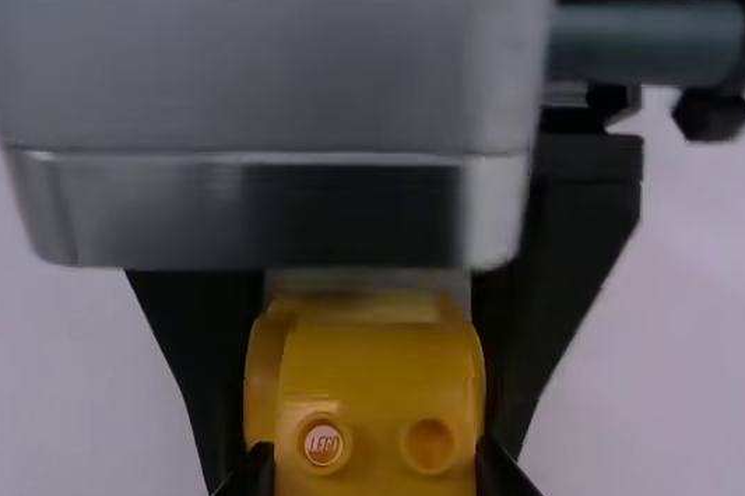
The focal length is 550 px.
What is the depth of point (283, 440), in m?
0.09
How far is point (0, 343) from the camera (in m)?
0.15
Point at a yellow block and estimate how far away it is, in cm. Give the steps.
Pixel: (365, 387)
Edges: (276, 446), (474, 446)
Size in pixels = 474 − 276 = 198 px
Physical size ≈ 3.1 cm
Depth = focal length × physical size ÷ size in pixels = 550 × 3.1 ÷ 198 = 8.6 cm
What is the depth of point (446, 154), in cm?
4.7
